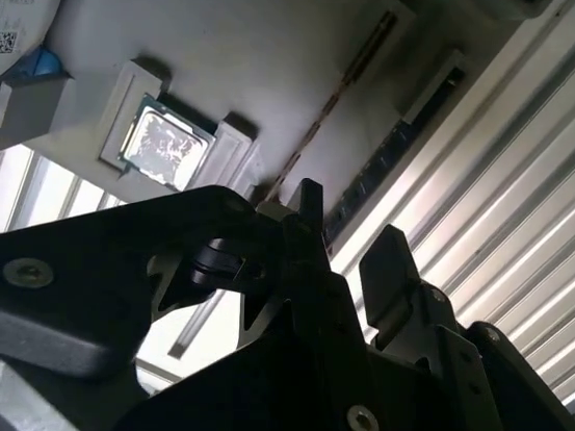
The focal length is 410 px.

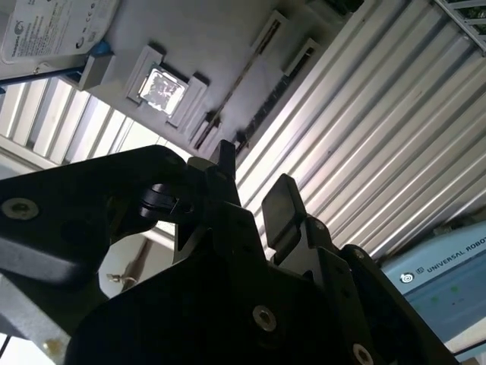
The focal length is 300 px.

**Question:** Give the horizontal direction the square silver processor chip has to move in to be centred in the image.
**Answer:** Right

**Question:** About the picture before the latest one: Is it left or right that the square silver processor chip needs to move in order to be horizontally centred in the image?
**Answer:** Right

